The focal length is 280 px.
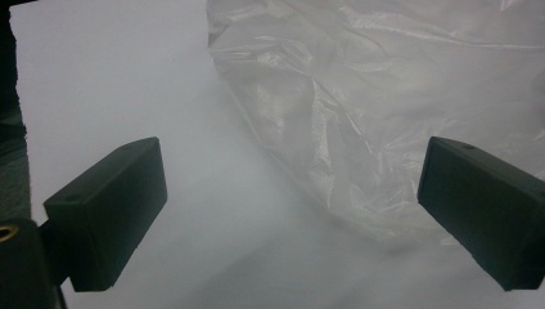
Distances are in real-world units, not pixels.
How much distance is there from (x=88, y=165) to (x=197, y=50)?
0.132 meters

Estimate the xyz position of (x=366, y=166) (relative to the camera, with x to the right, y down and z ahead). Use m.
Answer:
(0.045, 0.006, 0.133)

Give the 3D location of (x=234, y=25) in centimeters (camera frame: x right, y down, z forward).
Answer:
(-2.0, -6.8, 14.5)

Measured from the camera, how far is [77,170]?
0.529 ft

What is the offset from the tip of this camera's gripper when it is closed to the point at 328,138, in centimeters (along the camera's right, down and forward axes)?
(1.6, -0.9, 1.7)

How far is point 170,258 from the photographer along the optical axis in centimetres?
12.6

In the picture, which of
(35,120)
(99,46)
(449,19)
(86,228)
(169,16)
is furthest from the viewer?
(169,16)

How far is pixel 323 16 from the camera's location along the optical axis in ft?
0.413

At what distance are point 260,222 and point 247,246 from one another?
1.3 centimetres

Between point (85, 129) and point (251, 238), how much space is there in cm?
13.8

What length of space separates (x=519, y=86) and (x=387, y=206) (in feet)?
0.260

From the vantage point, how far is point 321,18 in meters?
0.128

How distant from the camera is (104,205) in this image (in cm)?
6.5

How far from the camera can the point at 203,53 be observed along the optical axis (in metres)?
0.239

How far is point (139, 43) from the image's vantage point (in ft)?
0.841

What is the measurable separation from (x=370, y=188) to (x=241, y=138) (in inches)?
3.23

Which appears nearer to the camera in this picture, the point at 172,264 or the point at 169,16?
the point at 172,264

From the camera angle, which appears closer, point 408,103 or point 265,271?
point 265,271

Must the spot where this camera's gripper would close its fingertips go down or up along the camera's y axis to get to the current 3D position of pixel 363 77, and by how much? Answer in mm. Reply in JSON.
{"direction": "up", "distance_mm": 40}

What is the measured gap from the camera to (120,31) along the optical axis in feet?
0.897

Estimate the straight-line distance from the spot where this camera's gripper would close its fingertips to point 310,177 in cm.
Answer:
1.9

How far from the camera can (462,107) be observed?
0.136 m

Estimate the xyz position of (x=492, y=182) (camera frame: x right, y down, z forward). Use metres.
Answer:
(0.054, 0.007, 0.067)

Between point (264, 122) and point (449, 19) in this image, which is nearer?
point (449, 19)

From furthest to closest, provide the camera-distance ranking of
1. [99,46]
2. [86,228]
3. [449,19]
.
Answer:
[99,46], [449,19], [86,228]

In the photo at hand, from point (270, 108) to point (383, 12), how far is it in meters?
0.065

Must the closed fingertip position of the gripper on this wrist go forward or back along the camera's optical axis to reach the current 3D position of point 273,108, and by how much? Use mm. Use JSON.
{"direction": "forward", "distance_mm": 32}
